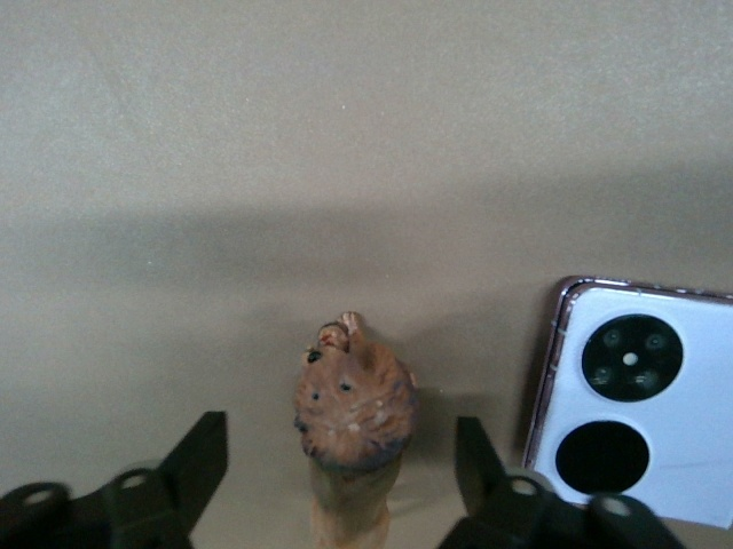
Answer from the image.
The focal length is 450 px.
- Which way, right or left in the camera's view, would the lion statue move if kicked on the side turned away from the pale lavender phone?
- right
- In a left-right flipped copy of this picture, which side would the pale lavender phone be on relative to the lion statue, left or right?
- left
